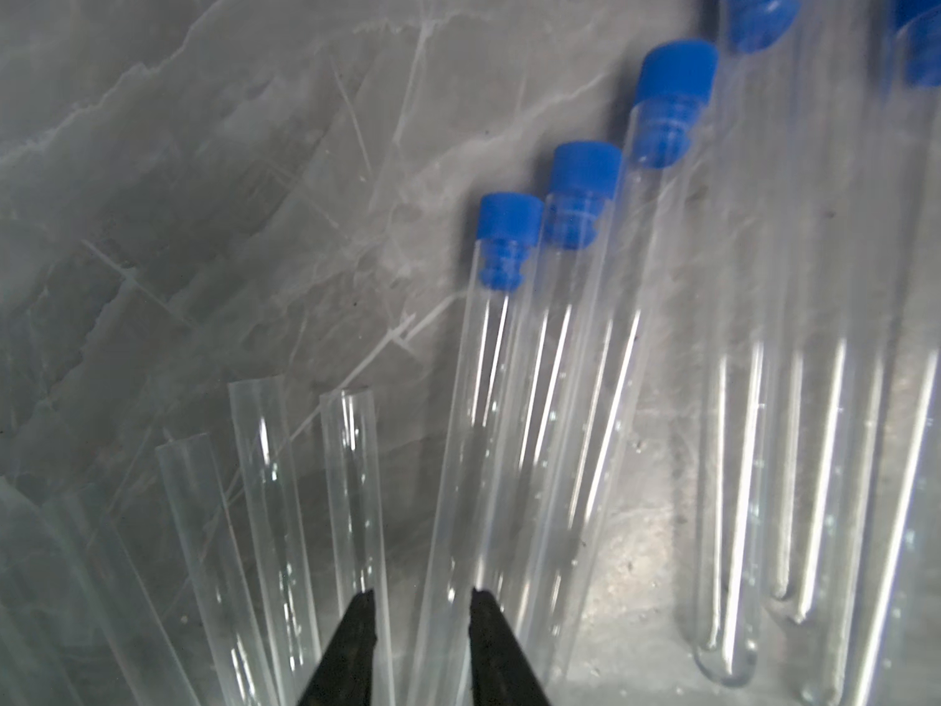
Question: What's the hand-relative offset to the test tube at (907, 351)?
[1] left: 4.2 inches / down: 2.0 inches / forward: 0.9 inches
[2] right: 4.2 inches / down: 2.0 inches / forward: 0.9 inches
[3] left: 4.2 inches / up: 2.0 inches / forward: 0.9 inches
[4] right: 4.2 inches / up: 2.0 inches / forward: 0.9 inches
Answer: 4

Question: my fingertips and the blue stopper at (674, 86), less than 9.3 inches apart?
[1] No
[2] Yes
Answer: 2

